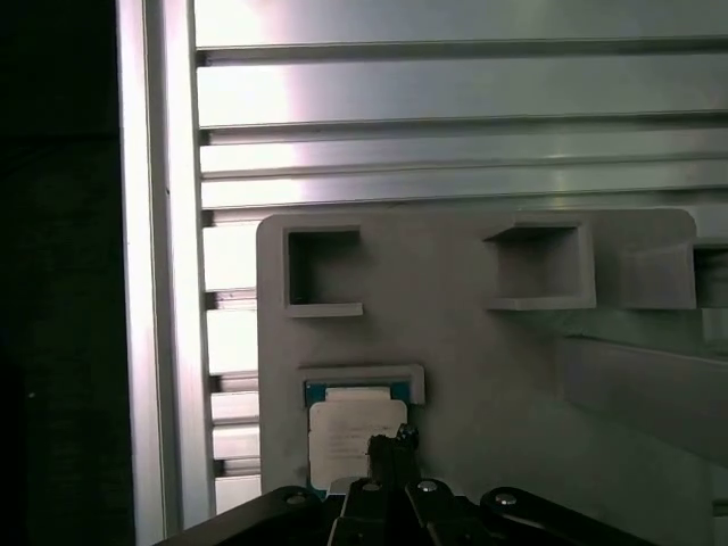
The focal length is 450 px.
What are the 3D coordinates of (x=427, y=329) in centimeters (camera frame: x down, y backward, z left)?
(2.4, -21.5, -3.1)

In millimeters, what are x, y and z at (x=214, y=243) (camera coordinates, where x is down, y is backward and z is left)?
(-17, -217, 71)

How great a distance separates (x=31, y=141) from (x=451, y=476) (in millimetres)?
1172

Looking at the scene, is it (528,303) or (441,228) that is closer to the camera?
(528,303)

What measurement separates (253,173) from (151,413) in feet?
0.408

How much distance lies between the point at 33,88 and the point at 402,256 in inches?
45.47

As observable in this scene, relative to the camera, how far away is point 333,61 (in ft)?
0.736

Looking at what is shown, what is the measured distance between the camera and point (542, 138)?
228mm

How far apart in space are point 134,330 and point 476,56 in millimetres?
216

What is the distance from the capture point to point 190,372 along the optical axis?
0.214 m

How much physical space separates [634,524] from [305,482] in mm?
160

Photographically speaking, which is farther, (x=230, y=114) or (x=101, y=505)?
(x=101, y=505)

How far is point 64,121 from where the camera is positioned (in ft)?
3.245

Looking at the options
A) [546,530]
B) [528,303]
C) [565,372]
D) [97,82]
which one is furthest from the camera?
[97,82]

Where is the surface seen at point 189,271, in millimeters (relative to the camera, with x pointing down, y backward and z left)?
(-4, -216, 83)

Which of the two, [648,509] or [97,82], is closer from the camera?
[648,509]

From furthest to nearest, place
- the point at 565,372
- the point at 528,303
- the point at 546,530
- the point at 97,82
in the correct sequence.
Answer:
the point at 97,82, the point at 565,372, the point at 528,303, the point at 546,530

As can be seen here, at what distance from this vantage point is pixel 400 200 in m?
0.221

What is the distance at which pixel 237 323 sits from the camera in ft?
0.708

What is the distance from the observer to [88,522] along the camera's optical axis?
0.992 m

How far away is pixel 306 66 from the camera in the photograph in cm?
22.3

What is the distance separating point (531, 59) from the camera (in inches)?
8.98

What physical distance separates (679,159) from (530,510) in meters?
0.214
